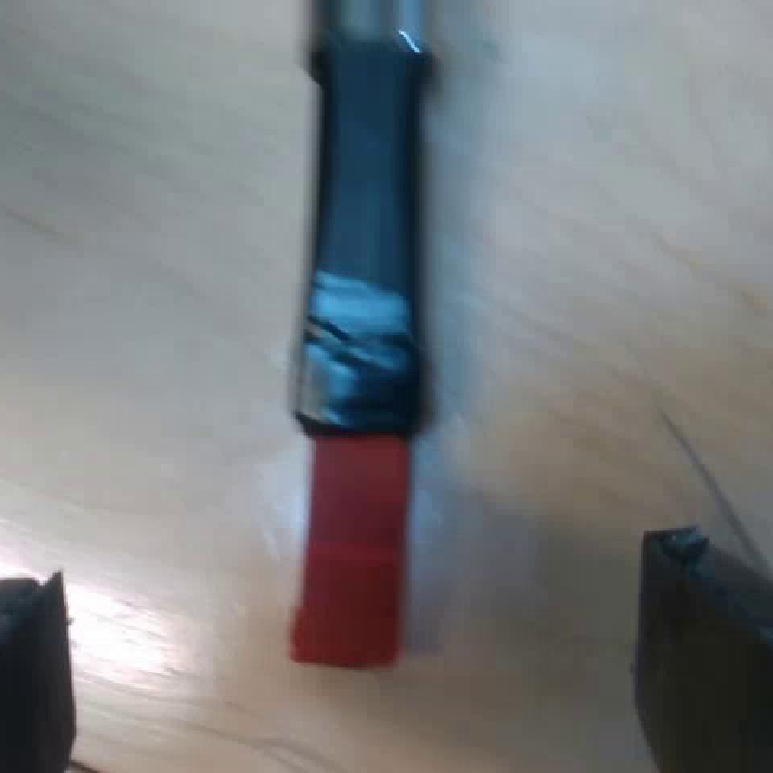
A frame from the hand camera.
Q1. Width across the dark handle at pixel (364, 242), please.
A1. 2 cm.

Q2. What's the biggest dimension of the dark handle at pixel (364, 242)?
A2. 7 cm.

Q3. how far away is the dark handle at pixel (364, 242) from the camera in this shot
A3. 18 cm.

